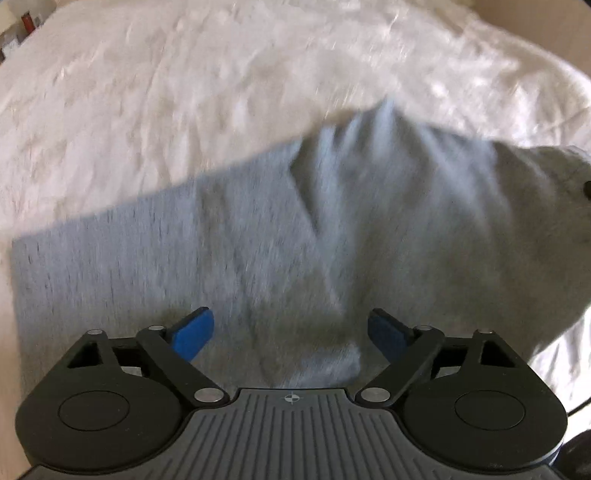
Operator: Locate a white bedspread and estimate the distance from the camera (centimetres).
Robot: (180, 78), 26.5 cm
